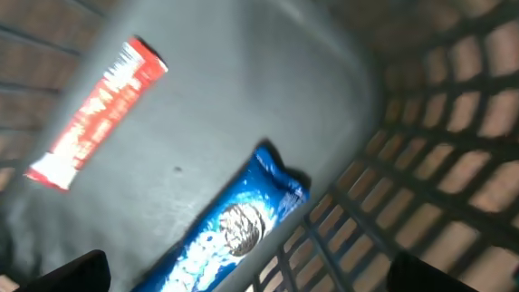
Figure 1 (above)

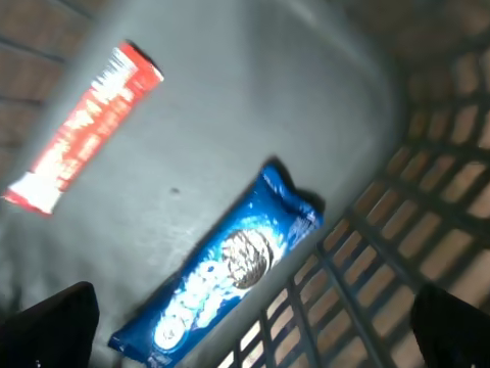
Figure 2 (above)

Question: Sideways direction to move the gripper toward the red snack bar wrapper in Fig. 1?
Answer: left

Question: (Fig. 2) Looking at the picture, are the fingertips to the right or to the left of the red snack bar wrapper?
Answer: right

